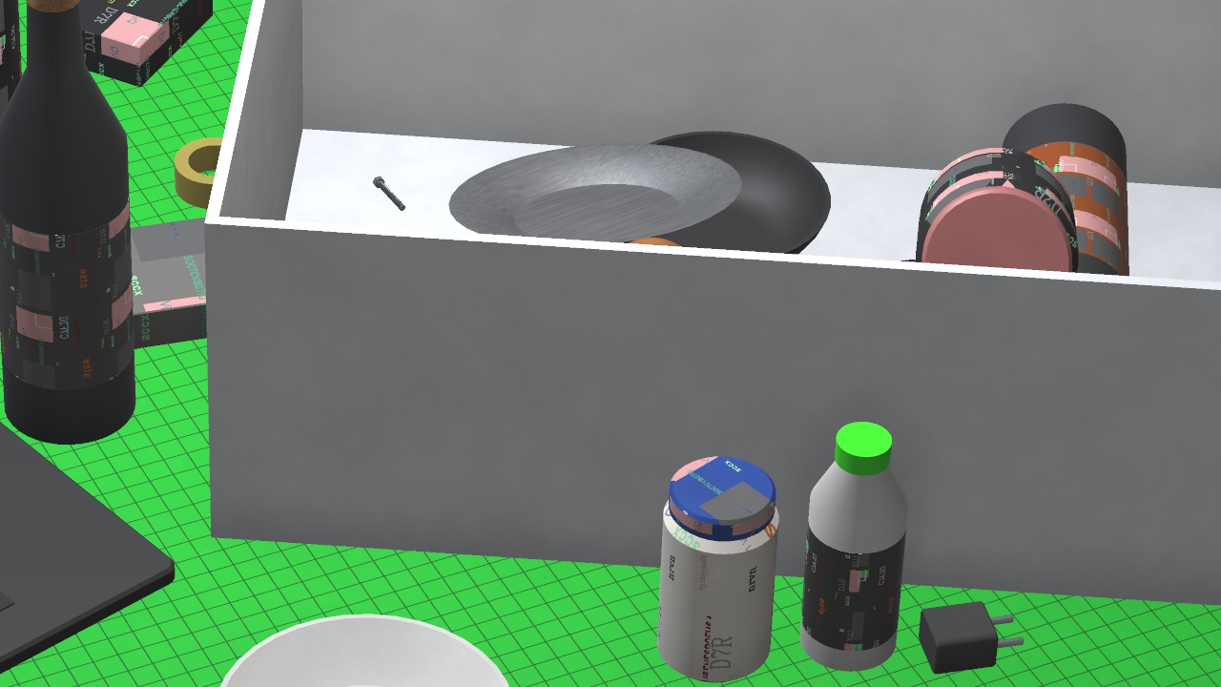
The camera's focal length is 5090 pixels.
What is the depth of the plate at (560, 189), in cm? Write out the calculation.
Physical size: about 17.0 cm
Edge pixels: (460, 185), (735, 198)
Size in the image = sqrt((735 - 460)^2 + (198 - 185)^2) = 275 px
Distance = focal length * physical size / size in the image = 5090 * 17.0 / 275 = 314.7 cm
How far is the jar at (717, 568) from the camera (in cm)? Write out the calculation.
Physical size: about 6.1 cm
Edge pixels: (661, 566), (775, 572)
Size in the image = sqrt((775 - 661)^2 + (572 - 566)^2) = 114 px
Distance = focal length * physical size / size in the image = 5090 * 6.1 / 114 = 272.4 cm
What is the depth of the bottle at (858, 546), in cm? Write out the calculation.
Physical size: about 5.2 cm
Edge pixels: (807, 542), (903, 550)
Size in the image = sqrt((903 - 807)^2 + (550 - 542)^2) = 96 px
Distance = focal length * physical size / size in the image = 5090 * 5.2 / 96 = 275.7 cm
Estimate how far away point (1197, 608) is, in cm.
284.1
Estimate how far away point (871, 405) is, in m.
2.773
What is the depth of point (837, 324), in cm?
274.0
